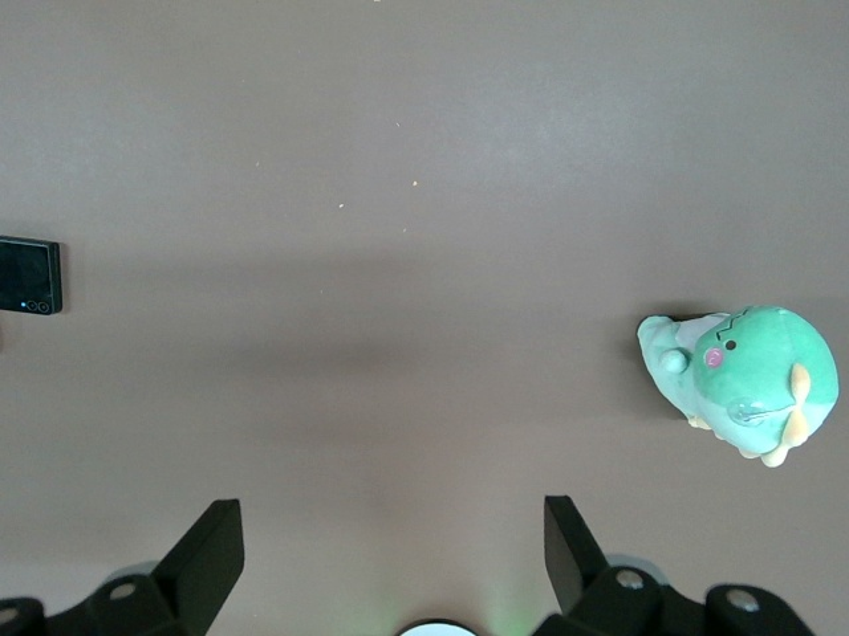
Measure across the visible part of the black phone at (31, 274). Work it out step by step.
Real span ~ 8.4 cm
Opposite edges: (31, 240), (31, 313)
Apparent span = 313 - 240 = 73 px
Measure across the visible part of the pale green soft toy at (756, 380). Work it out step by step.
Real span ~ 13.8 cm
Opposite edges: (696, 319), (810, 434)
Apparent span = sqrt((810 - 696)**2 + (434 - 319)**2) = 162 px
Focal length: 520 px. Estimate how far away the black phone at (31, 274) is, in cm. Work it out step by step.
Distance = focal length * real span / apparent span = 520 * 8.4 / 73 = 59.8 cm
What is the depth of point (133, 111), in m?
0.54
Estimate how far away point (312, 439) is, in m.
0.62
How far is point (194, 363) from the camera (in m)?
0.60
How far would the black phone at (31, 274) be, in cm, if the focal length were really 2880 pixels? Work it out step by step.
Distance = focal length * real span / apparent span = 2880 * 8.4 / 73 = 331.4 cm
